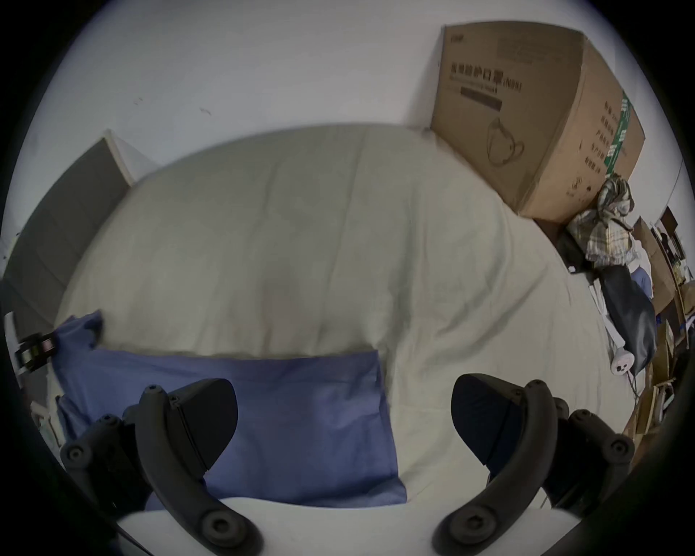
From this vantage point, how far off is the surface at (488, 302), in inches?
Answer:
8.9 in
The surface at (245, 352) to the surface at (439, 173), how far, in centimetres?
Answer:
50.3 cm
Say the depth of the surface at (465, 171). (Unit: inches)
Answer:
17.0 in
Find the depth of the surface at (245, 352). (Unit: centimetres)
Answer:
19.2 cm
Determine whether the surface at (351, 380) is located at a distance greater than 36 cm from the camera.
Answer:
no
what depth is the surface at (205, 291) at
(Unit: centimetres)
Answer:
23.3 cm
